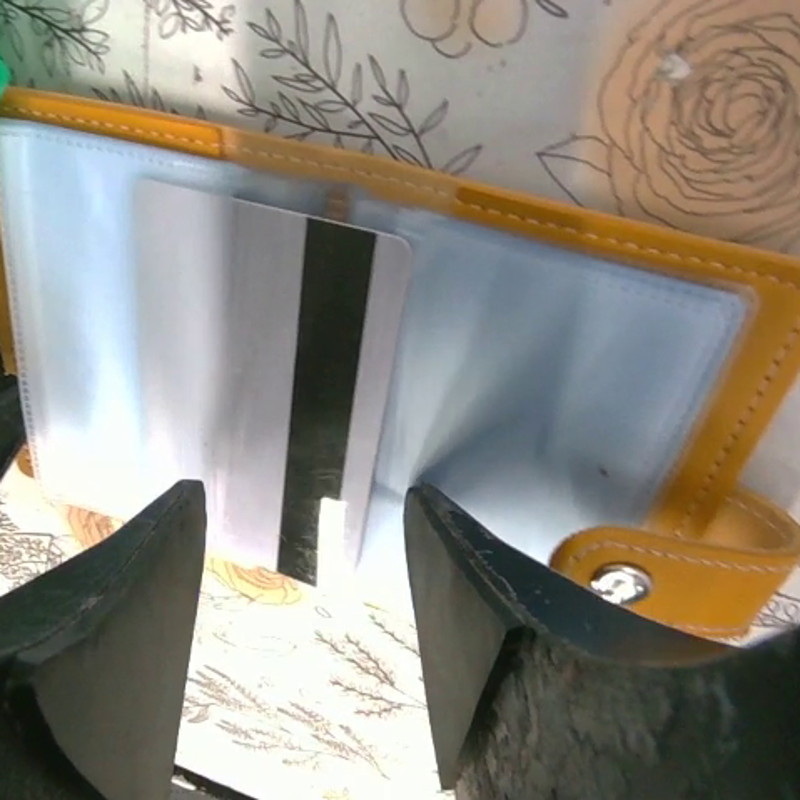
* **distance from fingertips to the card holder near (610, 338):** 7cm.
